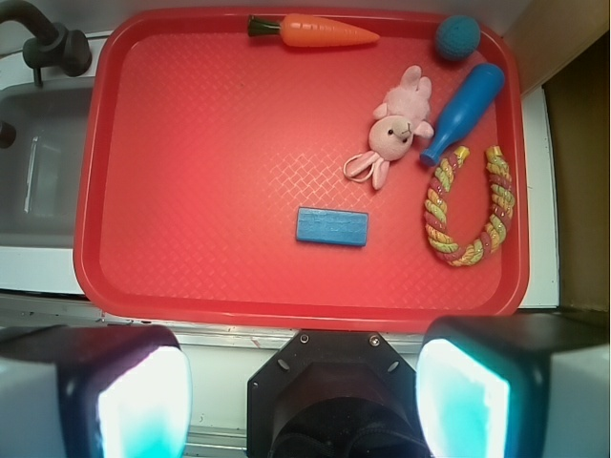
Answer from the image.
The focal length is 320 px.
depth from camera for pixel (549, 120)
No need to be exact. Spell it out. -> thirty centimetres
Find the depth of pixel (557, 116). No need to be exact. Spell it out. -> twenty-nine centimetres
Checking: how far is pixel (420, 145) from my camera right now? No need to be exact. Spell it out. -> twenty-eight centimetres
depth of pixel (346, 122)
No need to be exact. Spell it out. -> twenty-nine centimetres
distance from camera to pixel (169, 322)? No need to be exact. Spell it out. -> twenty-eight centimetres
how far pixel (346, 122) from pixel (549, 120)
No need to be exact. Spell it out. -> twenty-one centimetres
